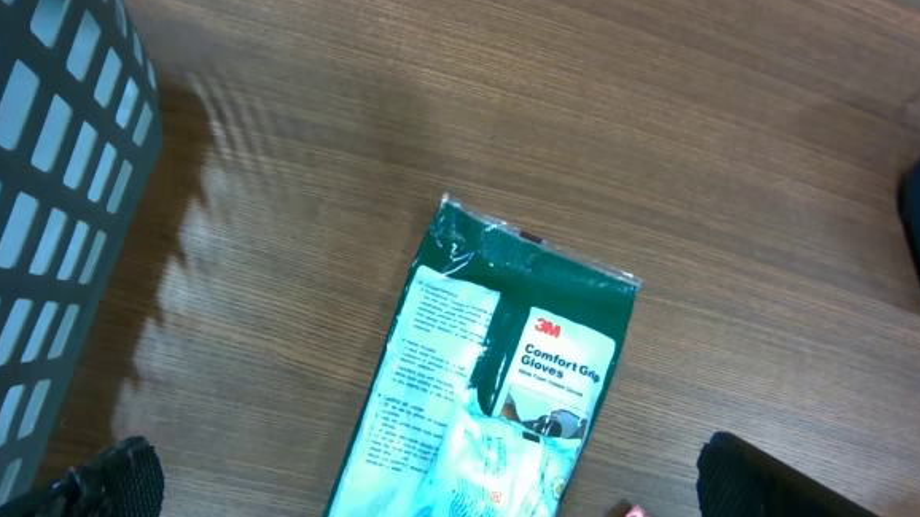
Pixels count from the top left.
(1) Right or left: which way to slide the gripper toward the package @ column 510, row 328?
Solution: right
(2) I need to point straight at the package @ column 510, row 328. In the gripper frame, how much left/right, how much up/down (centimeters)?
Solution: right by 4.6; down by 8.4
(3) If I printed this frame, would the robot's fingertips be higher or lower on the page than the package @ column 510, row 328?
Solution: lower
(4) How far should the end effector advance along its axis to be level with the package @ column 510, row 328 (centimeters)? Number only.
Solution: 18.8
